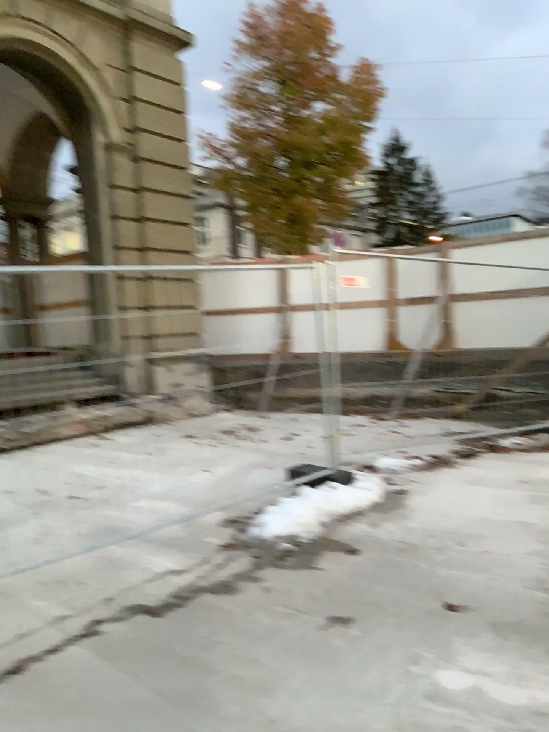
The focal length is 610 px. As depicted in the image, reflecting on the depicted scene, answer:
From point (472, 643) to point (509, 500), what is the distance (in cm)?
204

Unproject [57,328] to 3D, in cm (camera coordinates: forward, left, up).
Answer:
(384, 137, 18)

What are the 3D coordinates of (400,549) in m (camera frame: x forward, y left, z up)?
(3.82, -0.80, -1.20)

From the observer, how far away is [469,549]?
3727 millimetres

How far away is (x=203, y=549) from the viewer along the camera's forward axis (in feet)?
13.4

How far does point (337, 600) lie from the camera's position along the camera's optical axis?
322 centimetres

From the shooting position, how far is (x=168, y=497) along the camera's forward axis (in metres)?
4.71

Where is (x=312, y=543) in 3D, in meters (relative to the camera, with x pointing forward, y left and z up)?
(4.03, -0.25, -1.23)

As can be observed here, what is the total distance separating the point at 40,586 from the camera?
3.71 m

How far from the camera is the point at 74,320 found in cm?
392

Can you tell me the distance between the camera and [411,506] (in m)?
4.58

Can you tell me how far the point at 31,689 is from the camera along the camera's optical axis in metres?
2.64

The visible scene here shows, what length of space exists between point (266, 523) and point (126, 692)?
186cm

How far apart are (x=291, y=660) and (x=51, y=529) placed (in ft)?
8.33

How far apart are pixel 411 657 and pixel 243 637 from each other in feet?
2.62

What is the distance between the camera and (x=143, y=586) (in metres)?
3.55
